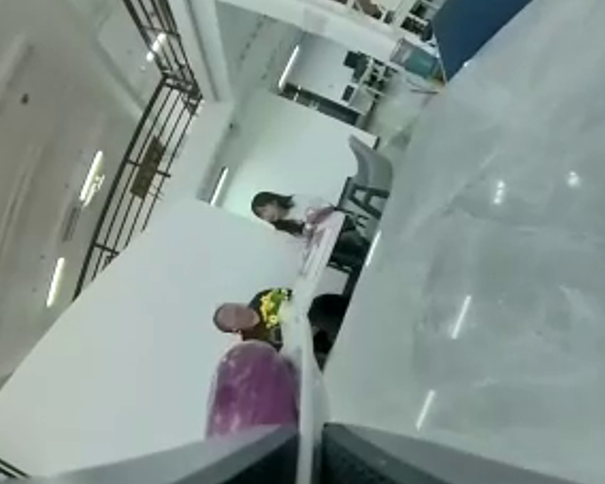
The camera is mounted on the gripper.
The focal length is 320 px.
### How far from the camera would you say pixel x=158, y=293 is in metres?
Estimated at 3.33 m.

### Find the depth of pixel x=145, y=192. (in metres)
5.11 m or so.

### Identify the one closer to the camera: pixel x=203, y=242 or pixel x=382, y=69.
Should be pixel x=203, y=242.

